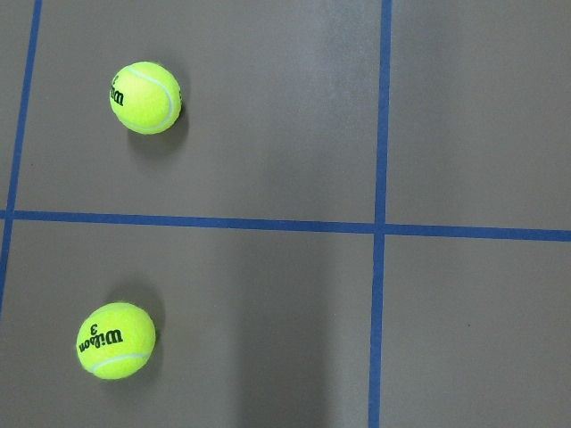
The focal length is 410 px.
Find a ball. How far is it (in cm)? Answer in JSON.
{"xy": [116, 336], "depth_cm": 35.9}
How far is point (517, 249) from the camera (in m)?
0.376
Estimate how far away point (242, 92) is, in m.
0.432
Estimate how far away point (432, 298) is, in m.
0.382
